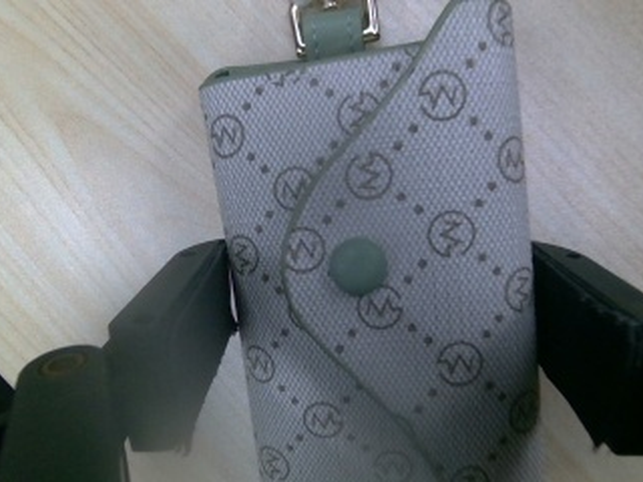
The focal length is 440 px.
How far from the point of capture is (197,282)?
77mm

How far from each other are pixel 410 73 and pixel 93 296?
4.06 inches

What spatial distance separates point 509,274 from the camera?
8.0 centimetres

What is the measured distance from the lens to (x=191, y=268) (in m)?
0.08

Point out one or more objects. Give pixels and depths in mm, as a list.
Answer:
- grey key pouch [382,272]: 79 mm

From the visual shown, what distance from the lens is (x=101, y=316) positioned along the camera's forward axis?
0.407ft

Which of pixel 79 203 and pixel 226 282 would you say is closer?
pixel 226 282

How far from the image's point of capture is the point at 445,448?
84 mm

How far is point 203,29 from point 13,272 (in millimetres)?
88

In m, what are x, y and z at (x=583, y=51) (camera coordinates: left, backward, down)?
(-0.057, -0.092, -0.041)

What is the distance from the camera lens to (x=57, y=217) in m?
0.12

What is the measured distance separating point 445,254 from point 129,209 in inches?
3.29

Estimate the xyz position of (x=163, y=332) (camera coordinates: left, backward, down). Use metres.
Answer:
(0.022, -0.063, 0.013)

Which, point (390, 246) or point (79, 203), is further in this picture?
point (79, 203)

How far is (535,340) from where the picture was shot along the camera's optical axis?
0.252 ft

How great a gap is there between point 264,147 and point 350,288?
32mm

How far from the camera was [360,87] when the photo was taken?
0.263 ft
